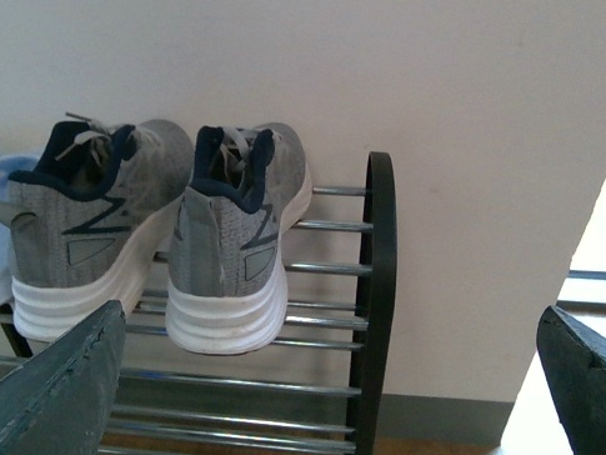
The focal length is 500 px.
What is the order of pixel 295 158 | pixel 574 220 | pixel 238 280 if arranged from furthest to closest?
pixel 574 220 > pixel 295 158 > pixel 238 280

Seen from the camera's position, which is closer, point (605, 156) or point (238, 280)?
point (238, 280)

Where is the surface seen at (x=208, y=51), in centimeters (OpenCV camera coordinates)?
(-9.8, -18.2, 50.4)

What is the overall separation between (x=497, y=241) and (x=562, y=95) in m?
0.18

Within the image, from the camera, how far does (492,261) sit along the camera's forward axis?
2.046ft

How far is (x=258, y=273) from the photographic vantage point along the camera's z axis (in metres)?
0.33

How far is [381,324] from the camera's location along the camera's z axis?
0.40m

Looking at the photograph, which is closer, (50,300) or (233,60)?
(50,300)

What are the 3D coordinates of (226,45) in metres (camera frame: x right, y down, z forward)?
(-0.078, -0.186, 0.499)

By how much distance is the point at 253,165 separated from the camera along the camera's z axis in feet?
1.14

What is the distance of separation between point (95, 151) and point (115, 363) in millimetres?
307

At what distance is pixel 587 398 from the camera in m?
0.09

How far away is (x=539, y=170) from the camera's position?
0.55 m

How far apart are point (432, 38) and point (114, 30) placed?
324mm

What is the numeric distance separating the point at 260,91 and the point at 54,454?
0.48 meters

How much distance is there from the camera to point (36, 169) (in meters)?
0.33

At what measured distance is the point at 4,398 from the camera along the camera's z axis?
71 mm

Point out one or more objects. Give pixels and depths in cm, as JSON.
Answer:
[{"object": "plain pale wall", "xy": [391, 14], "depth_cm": 47.3}]
